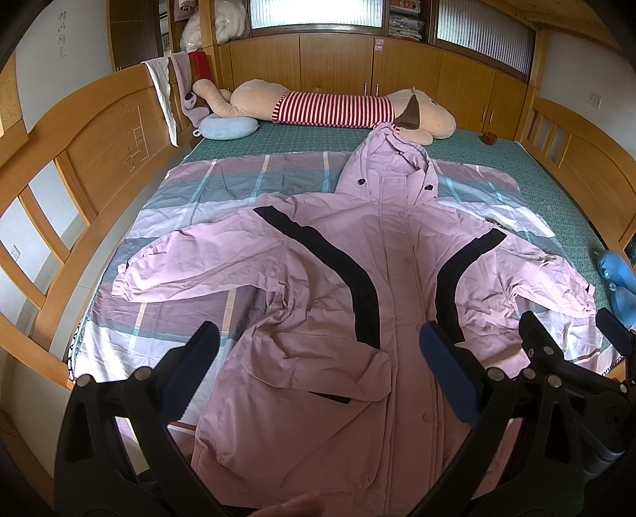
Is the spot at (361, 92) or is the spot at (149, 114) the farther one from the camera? The spot at (361, 92) is deeper.
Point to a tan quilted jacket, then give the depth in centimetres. I can't tell, because I don't see any tan quilted jacket.
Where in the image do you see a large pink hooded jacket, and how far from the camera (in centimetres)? (318, 278), 42.5cm
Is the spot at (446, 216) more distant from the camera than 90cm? Nope
